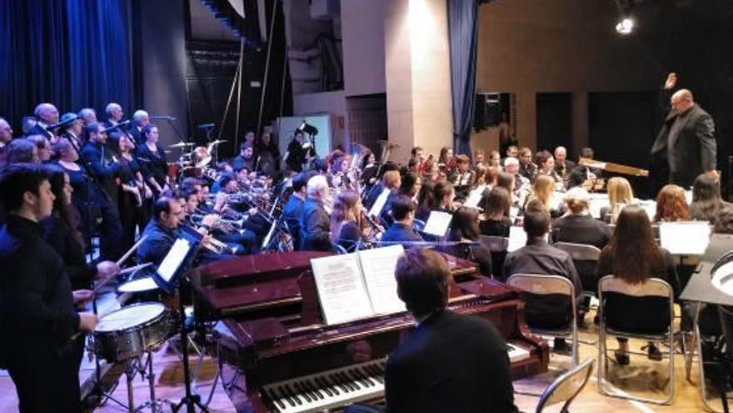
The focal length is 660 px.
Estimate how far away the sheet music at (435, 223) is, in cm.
495.7
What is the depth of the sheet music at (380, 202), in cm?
630.3
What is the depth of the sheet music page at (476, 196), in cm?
669.5
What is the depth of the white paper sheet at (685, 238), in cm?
452.3
